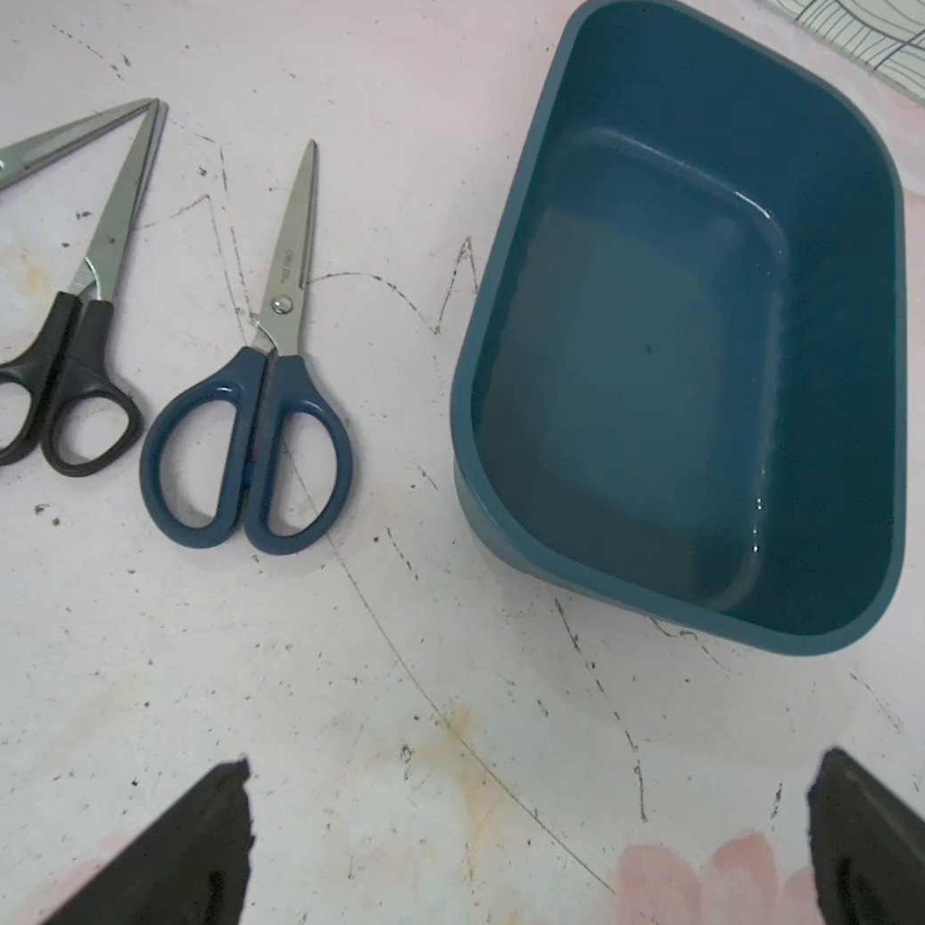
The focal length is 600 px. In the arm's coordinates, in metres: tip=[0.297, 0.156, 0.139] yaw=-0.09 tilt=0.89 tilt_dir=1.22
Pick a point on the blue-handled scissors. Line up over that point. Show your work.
Blue-handled scissors: at (264, 381)
Where the gripper would land: (419, 747)
Error right in the image ≈ -0.068 m
Error up in the image ≈ 0.116 m
Image right, in the arm's axes = (cos(yaw), sin(yaw)) = (cos(-0.09), sin(-0.09)) = (0.996, -0.090)
Image up, in the arm's axes = (-sin(yaw), cos(yaw)) = (0.090, 0.996)
Move = error right × image right + error up × image up = -0.068 × (0.996, -0.090) + 0.116 × (0.090, 0.996) = (-0.057, 0.122) m
Goal = tip + move = (0.297, 0.156) + (-0.057, 0.122) = (0.240, 0.278) m
Length of the move = √((-0.057)² + 0.122²) = 0.135 m
Lined up to begin with (within 0.02 m)? 0.135 ≥ 0.02, so no
